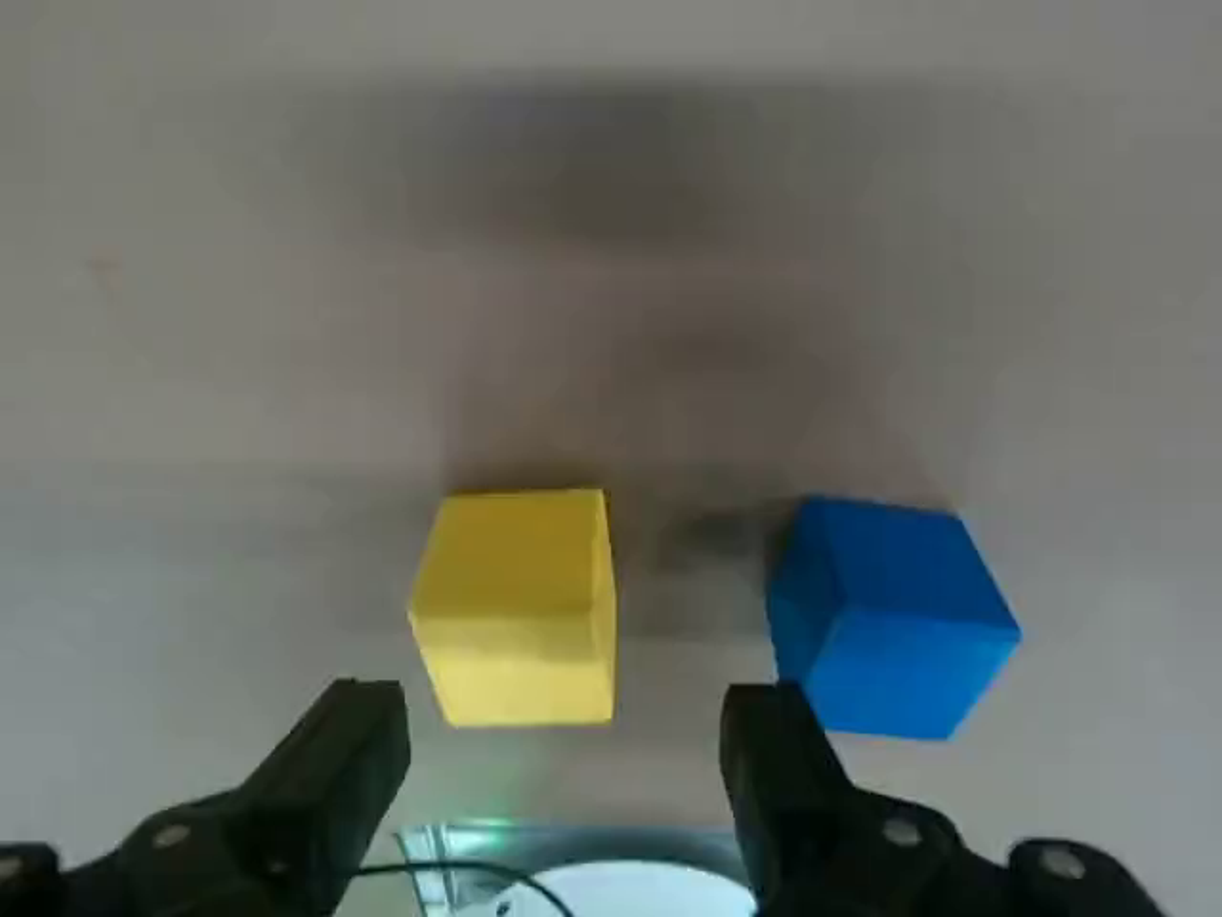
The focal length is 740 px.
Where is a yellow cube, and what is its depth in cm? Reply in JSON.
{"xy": [510, 612], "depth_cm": 18.2}
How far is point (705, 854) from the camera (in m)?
0.344
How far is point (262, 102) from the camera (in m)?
0.161
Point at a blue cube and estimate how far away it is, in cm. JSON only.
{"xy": [892, 625], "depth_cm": 18.3}
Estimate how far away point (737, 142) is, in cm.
16.5
